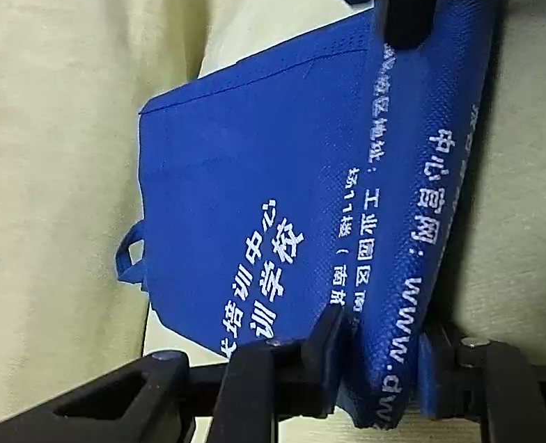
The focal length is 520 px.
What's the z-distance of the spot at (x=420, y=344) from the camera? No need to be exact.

~135 millimeters.

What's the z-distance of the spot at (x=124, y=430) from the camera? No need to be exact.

~73 millimeters.

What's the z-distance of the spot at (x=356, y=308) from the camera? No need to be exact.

~155 millimeters.

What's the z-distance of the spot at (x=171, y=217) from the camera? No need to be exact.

~304 millimeters.

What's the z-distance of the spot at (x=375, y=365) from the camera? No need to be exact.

~140 millimeters.

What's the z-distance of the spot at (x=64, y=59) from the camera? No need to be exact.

~474 millimeters.

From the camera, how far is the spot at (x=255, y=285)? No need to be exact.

~222 millimeters.

